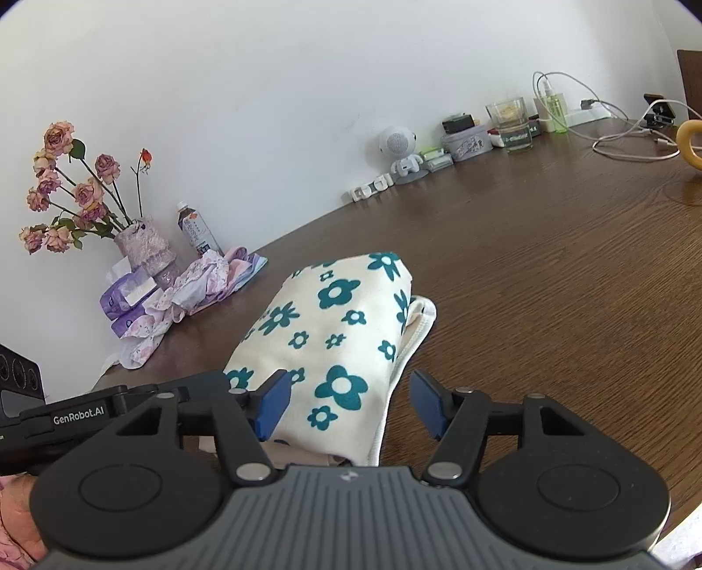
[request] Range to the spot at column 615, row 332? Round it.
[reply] 15 cm
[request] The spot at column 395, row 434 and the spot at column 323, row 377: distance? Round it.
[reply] 6 cm
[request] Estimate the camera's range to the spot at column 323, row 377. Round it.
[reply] 16 cm
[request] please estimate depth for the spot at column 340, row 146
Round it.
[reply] 72 cm
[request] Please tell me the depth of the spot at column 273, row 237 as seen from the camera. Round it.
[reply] 82 cm
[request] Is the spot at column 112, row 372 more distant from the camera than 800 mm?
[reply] no
